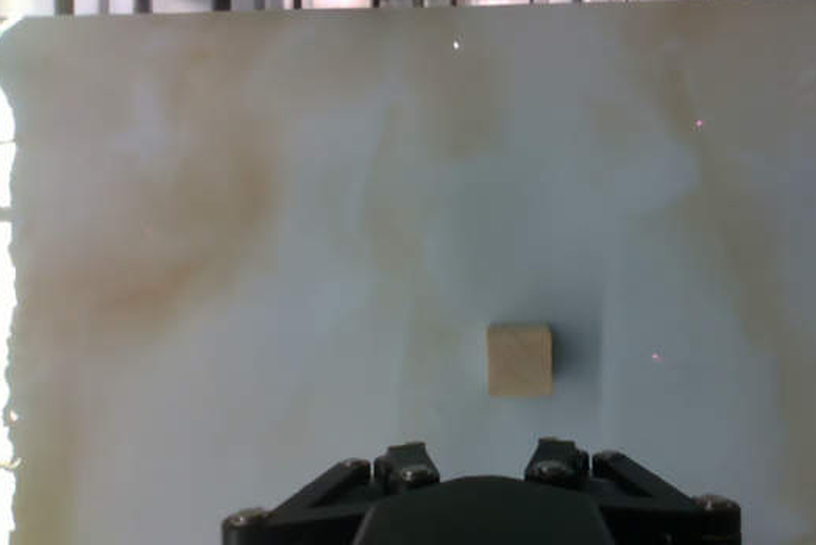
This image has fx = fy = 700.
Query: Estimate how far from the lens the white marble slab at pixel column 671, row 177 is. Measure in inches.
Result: About 14.0 inches from the camera.
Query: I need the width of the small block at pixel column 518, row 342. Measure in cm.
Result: About 2.9 centimeters across.
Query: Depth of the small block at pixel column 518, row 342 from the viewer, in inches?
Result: 13.0 inches.
